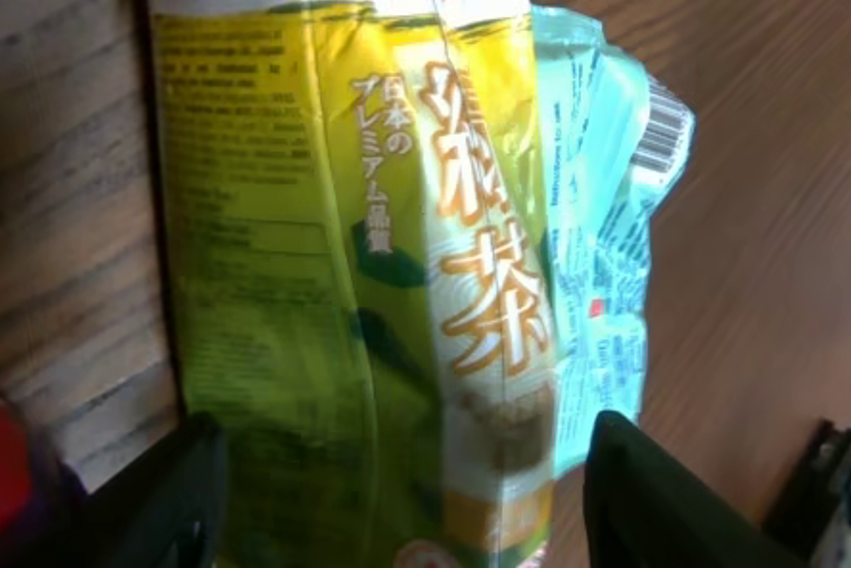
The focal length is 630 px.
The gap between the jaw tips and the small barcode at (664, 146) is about 9.9cm.
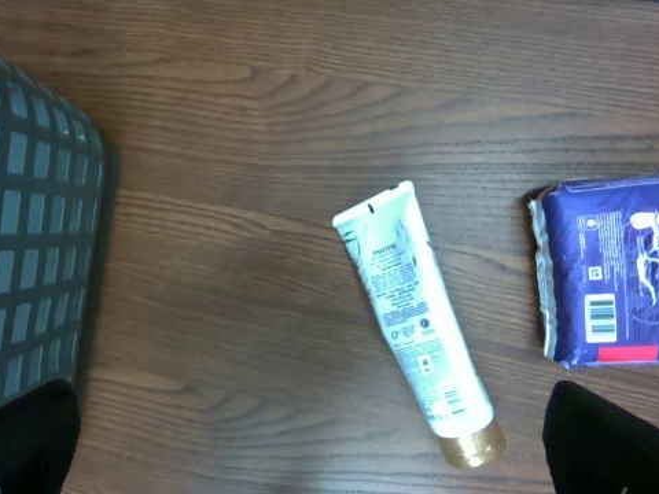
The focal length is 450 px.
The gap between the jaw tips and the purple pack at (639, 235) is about 29.8cm.
